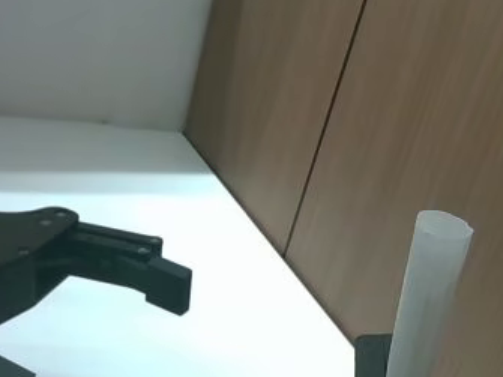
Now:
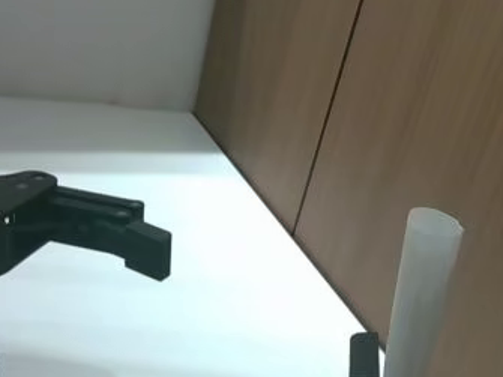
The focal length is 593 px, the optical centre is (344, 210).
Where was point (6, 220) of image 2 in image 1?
[32, 256]
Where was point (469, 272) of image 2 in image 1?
[460, 297]
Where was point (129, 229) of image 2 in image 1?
[151, 265]
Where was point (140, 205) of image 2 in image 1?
[159, 240]
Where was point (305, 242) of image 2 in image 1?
[297, 264]
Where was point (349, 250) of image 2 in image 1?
[340, 272]
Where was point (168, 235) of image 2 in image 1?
[189, 271]
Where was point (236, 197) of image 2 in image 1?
[228, 217]
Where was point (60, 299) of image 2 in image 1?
[57, 322]
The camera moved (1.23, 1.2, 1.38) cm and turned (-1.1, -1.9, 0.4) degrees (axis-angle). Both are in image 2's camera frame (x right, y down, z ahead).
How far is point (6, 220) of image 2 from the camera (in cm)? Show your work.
In image 1: (32, 256)
Lens distortion: small
With the camera's turn undone = (32, 256) rotated by (1.1, 1.9, -0.4) degrees = (57, 246)
Shift in x = 57 − 6 = 51 px
Pixels from centre = 57 − 344 = -287 px
Depth = (focal length × move right − pixels from centre × move ahead) / shift = (593 × 1.23 − (-287) × 1.38) / 51 = (729.39 − (-396.06)) / 51 = 1125.45 / 51 = 22.1 cm
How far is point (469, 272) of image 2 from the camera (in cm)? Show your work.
In image 1: (460, 297)
Lens distortion: small
With the camera's turn undone = (460, 297) rotated by (1.1, 1.9, -0.4) degrees = (481, 285)
Shift in y = 285 − 272 = 13 px
Pixels from centre = 285 − 210 = 75 px
Depth = (focal length × move down − pixels from centre × move ahead) / shift = (593 × 1.2 − 75 × 1.38) / 13 = (711.6 − 103.5) / 13 = 608.1 / 13 = 46.8 cm
